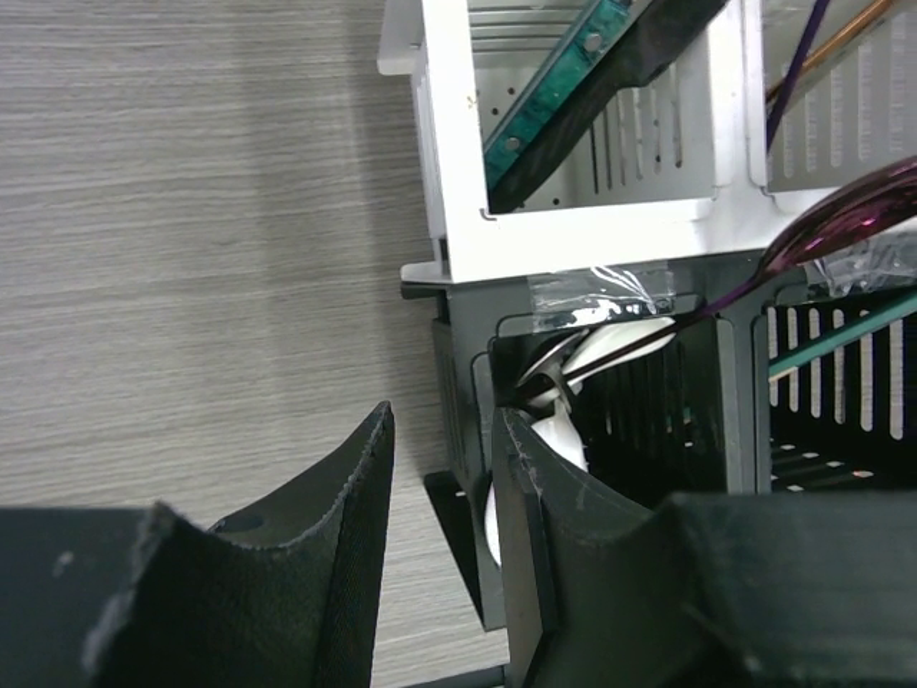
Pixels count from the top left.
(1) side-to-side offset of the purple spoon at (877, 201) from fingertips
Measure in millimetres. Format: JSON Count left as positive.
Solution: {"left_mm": -106}
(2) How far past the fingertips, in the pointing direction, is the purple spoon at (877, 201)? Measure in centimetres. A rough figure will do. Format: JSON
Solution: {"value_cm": 3}
